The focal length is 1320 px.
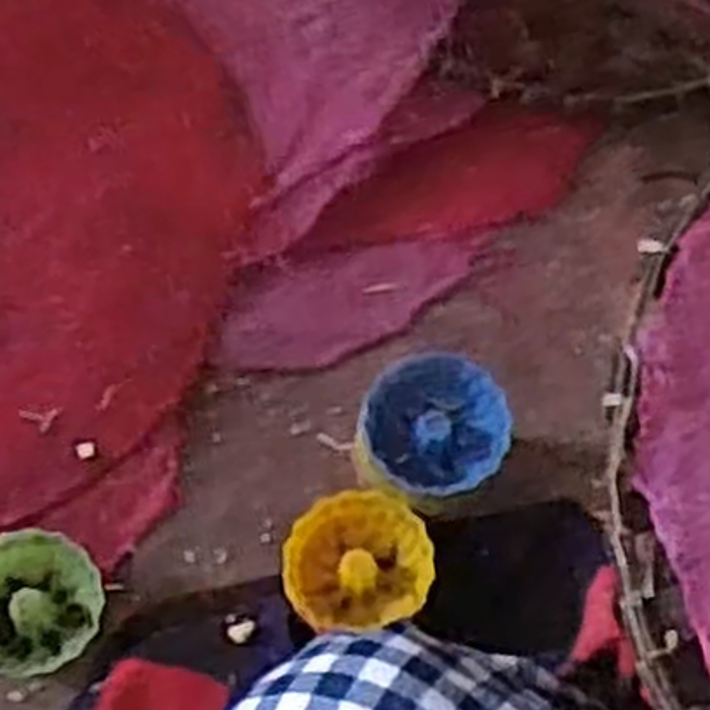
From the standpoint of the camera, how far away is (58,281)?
0.655 meters

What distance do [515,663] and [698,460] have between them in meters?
0.179

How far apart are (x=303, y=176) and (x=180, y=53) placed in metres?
0.093

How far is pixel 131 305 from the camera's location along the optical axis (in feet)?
2.144

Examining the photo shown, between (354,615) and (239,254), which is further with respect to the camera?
(239,254)

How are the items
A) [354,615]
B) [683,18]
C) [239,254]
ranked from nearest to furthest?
1. [354,615]
2. [239,254]
3. [683,18]

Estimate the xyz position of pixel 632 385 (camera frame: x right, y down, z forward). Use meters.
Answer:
(0.088, 0.010, 0.412)

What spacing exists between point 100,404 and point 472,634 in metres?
0.206

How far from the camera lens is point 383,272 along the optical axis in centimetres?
67.9

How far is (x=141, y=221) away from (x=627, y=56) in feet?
0.937

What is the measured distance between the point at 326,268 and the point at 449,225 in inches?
2.82

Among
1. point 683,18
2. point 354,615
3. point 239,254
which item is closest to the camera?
point 354,615

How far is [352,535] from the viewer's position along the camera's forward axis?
23.17 inches

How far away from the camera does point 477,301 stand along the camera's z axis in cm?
67.8

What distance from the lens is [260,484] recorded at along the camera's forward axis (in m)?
0.624

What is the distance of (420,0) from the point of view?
2.318 feet

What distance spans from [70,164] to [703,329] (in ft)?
1.216

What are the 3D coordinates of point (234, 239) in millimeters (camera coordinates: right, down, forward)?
(-60, -57, 673)

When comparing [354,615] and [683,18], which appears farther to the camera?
[683,18]

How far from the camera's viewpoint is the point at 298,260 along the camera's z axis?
674mm

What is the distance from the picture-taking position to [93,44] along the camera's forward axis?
704 mm

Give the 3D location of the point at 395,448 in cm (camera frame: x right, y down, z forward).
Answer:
(1.8, 4.2, 58.5)
